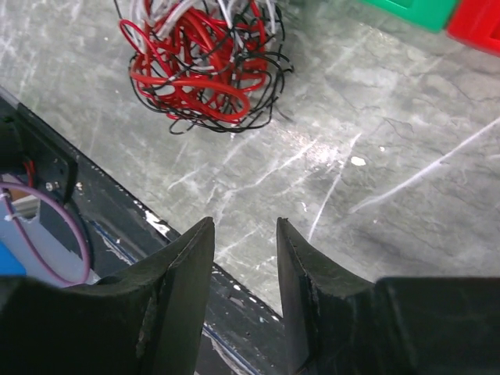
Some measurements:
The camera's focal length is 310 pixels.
Query: Is the pixel column number of the adjoining green tray @ <431, 15> lower than that of the image's centre column?
Result: No
Query: If the camera rolled a half turn around its lens axis, which side of the image would the red bin @ <474, 23> be on, right or left?
Result: Left
